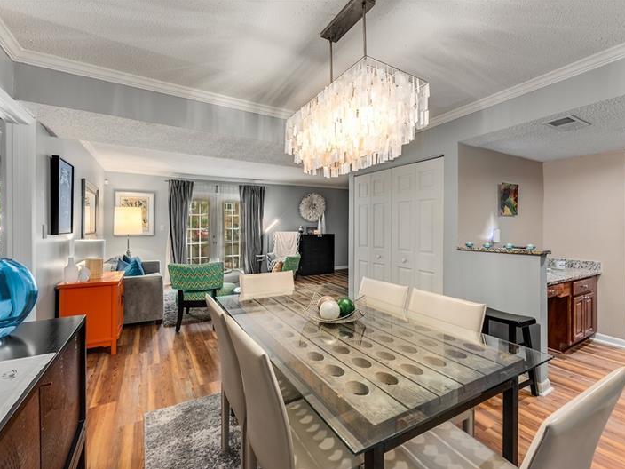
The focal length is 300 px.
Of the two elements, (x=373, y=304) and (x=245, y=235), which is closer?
(x=373, y=304)

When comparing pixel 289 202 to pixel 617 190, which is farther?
pixel 289 202

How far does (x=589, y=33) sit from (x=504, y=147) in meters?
1.50

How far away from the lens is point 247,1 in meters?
1.55

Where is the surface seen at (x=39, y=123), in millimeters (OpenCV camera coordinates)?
(-2148, -872, 2473)

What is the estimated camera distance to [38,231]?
2.43 metres

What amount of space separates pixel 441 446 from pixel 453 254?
7.03 ft

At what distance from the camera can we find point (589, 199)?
11.4ft

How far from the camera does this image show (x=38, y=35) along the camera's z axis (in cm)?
188

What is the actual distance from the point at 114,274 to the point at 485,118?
428 cm

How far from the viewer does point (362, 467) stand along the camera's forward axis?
1.12 metres

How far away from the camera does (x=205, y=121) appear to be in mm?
2650

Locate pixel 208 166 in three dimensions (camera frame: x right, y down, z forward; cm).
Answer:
(-195, -127, 576)

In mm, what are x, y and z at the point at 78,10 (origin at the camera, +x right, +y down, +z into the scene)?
(-1237, -1189, 1655)

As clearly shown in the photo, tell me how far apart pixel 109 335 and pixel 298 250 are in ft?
16.1

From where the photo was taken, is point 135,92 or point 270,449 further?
point 135,92

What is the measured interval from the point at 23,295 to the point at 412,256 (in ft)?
10.4

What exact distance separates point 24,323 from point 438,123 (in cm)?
343

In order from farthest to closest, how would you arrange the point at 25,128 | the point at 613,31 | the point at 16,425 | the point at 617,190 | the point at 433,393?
the point at 617,190 > the point at 25,128 > the point at 613,31 > the point at 433,393 > the point at 16,425

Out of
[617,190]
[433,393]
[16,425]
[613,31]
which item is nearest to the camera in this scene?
[16,425]

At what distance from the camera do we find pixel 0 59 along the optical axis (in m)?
1.89

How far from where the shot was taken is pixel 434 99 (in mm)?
2679

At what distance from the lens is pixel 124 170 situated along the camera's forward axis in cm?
612
